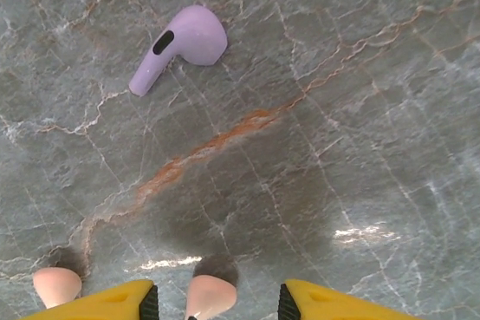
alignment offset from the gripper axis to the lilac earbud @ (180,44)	1.0 cm to the left / 6.2 cm up
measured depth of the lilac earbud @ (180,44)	9.1 cm
